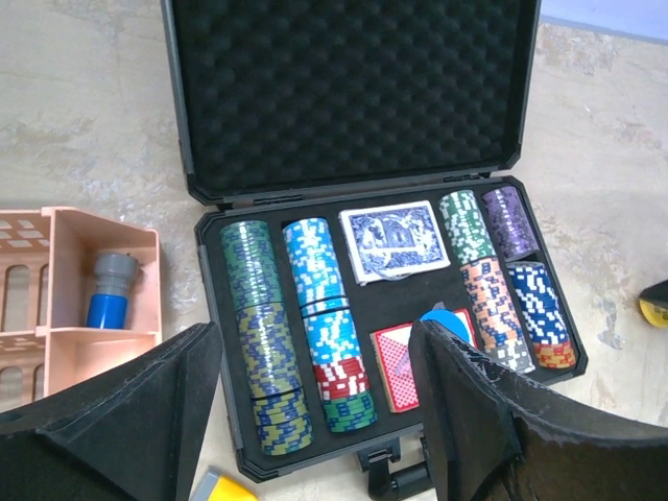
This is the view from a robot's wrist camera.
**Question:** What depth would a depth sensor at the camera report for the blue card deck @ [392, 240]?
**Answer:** 39.4 centimetres

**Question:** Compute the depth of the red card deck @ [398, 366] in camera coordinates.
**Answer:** 35.9 centimetres

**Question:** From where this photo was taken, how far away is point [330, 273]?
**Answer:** 36.0 centimetres

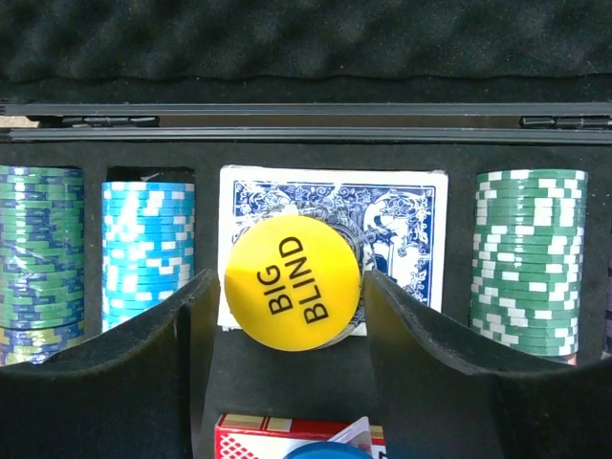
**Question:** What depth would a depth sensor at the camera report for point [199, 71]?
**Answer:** 17.2 centimetres

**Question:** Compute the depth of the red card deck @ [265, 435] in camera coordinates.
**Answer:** 16.9 centimetres

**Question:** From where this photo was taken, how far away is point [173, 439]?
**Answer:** 9.0 centimetres

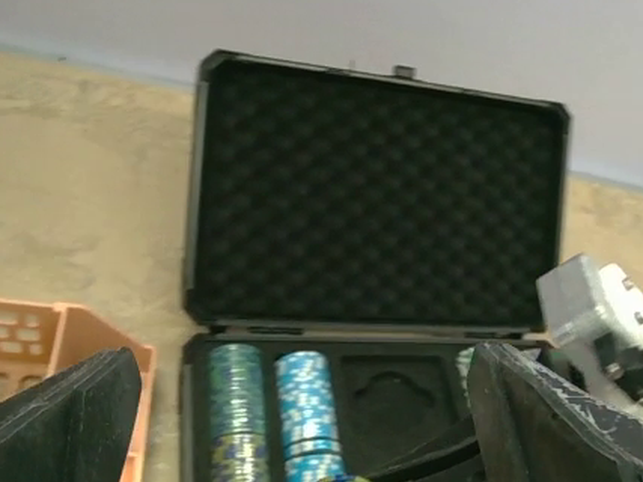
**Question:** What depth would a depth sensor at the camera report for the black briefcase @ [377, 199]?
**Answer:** 55.0 centimetres

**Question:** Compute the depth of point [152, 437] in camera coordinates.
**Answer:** 48.3 centimetres

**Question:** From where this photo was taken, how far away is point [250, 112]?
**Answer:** 51.2 centimetres

